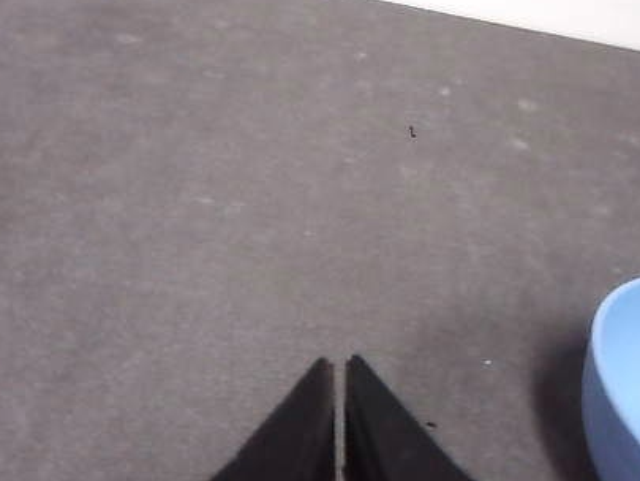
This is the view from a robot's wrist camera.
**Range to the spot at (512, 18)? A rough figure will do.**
From the viewpoint of this photo, the spot at (512, 18) is 0.70 m away.

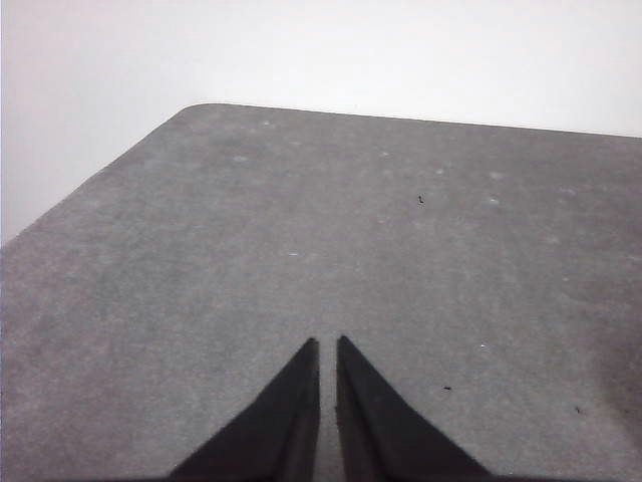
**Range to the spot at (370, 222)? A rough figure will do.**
From the viewpoint of this photo, the spot at (370, 222) is 0.43 m away.

